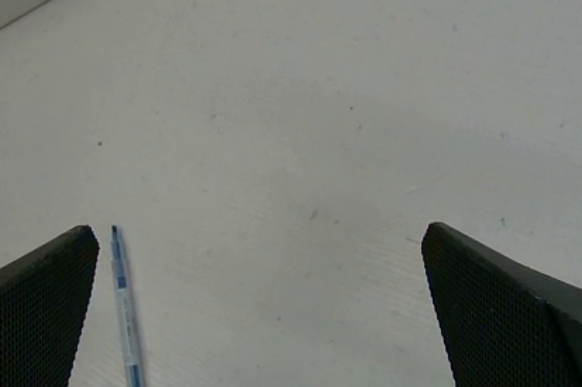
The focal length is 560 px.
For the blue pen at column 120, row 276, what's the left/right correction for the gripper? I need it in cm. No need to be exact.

Around 9 centimeters left.

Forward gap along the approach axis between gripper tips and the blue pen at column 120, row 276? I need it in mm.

Still 92 millimeters.

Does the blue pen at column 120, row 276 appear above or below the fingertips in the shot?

In the shot, the blue pen at column 120, row 276 is below the fingertips.

